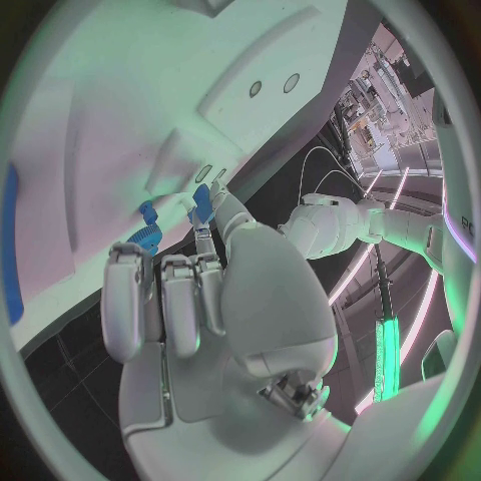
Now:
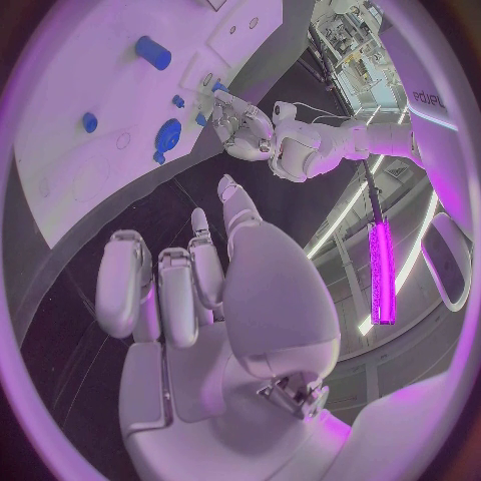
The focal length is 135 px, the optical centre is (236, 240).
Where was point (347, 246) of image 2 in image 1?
[346, 315]
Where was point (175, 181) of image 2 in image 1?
hidden
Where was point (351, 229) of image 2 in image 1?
[351, 297]
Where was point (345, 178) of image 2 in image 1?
[350, 253]
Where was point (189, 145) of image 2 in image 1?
[182, 233]
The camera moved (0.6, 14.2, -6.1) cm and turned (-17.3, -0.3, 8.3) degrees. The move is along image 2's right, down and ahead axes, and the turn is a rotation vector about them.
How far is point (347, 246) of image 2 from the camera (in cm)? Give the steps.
Match in image 1: (346, 315)
Lens distortion: too large to triangulate
Depth by eye ≈ 246.7 cm
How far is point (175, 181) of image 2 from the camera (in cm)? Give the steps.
Match in image 1: hidden, so can't triangulate
Depth by eye ≈ 72.5 cm
